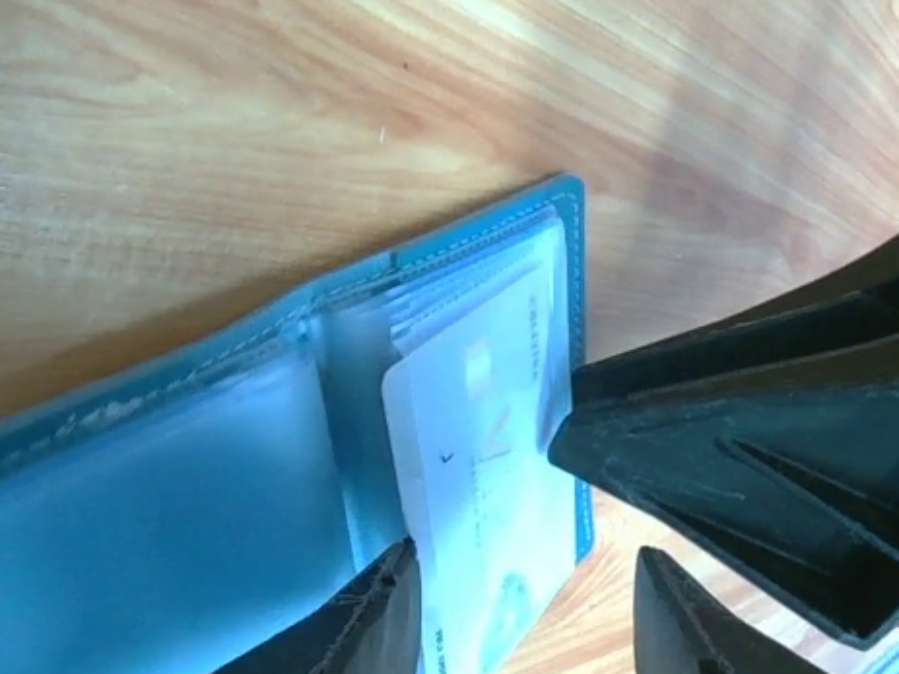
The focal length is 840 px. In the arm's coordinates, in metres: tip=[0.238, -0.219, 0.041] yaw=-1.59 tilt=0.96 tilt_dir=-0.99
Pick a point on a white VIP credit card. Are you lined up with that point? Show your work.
White VIP credit card: pixel (474, 404)
Where the gripper would land if lowered straight down: (443, 524)
Error right in the picture: about 0.010 m
Error up in the picture: about 0.021 m
Picture right, in the arm's axes = (cos(yaw), sin(yaw)) = (cos(-1.59), sin(-1.59)) = (-0.019, -1.000)
Picture up, in the arm's axes = (-sin(yaw), cos(yaw)) = (1.000, -0.019)
Move = error right * picture right + error up * picture up = 0.010 * (-0.019, -1.000) + 0.021 * (1.000, -0.019) = (0.021, -0.010) m
Target = tip + move = (0.238, -0.219) + (0.021, -0.010) = (0.259, -0.229) m
Length of the move = sqrt(0.021^2 + (-0.010)^2) = 0.023 m
Lined up (within 0.02 m)? 0.023 >= 0.02, so no
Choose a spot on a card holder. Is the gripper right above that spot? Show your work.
Card holder: pixel (47, 570)
Where the gripper would land if lowered straight down: (443, 524)
Error right in the picture: about -0.067 m
Error up in the picture: about 0.016 m, ignoring height (the point only appears below the landing spot because of the viewpoint)
Picture right, in the arm's axes = (cos(yaw), sin(yaw)) = (cos(-1.59), sin(-1.59)) = (-0.019, -1.000)
Picture up, in the arm's axes = (-sin(yaw), cos(yaw)) = (1.000, -0.019)
Move = error right * picture right + error up * picture up = -0.067 * (-0.019, -1.000) + 0.016 * (1.000, -0.019) = (0.017, 0.067) m
Target = tip + move = (0.238, -0.219) + (0.017, 0.067) = (0.255, -0.152) m
Length of the move = sqrt(0.017^2 + 0.067^2) = 0.069 m
Lined up (within 0.02 m)? 0.069 >= 0.02, so no
